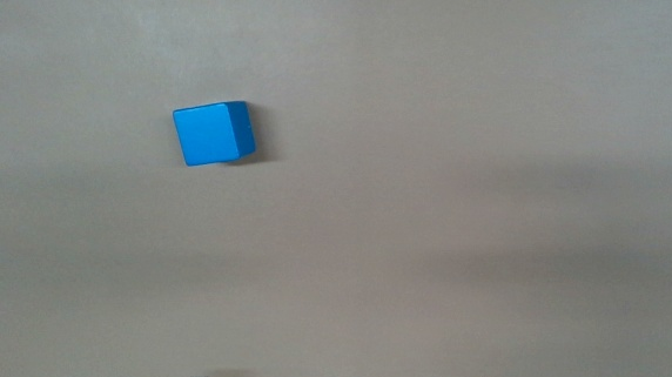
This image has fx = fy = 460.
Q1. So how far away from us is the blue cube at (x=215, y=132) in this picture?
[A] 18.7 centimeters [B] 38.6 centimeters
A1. [B] 38.6 centimeters

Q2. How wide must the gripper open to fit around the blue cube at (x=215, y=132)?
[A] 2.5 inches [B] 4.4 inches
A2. [A] 2.5 inches

